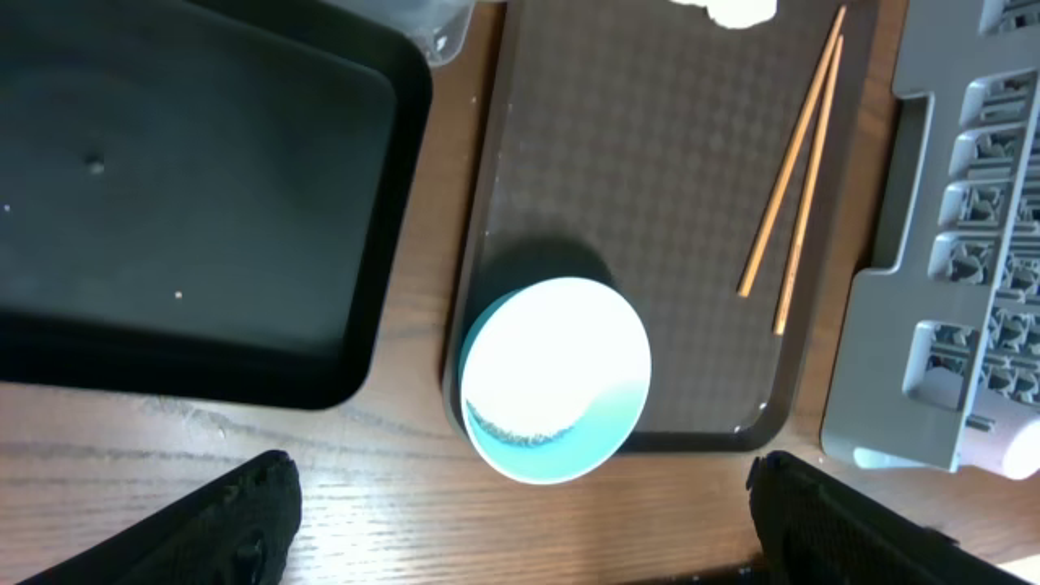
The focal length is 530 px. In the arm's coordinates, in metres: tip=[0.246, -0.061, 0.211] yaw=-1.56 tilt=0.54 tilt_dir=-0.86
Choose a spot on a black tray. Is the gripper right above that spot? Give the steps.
Black tray: at (647, 99)
Where the gripper would land: (356, 312)
Gap right in the picture ≈ 0.188 m
Gap up in the picture ≈ 0.133 m
Picture right, in the arm's axes = (cos(yaw), sin(yaw)) = (cos(-1.56), sin(-1.56)) = (0.011, -1.000)
Picture up, in the arm's axes = (-sin(yaw), cos(yaw)) = (1.000, 0.011)
Move = gap right * picture right + gap up * picture up = 0.188 * (0.011, -1.000) + 0.133 * (1.000, 0.011) = (0.135, -0.187) m
Goal = tip + move = (0.246, -0.061) + (0.135, -0.187) = (0.381, -0.248) m
Distance to move = sqrt(0.135^2 + (-0.187)^2) = 0.231 m
Lined up (within 0.02 m)? 0.231 >= 0.02, so no
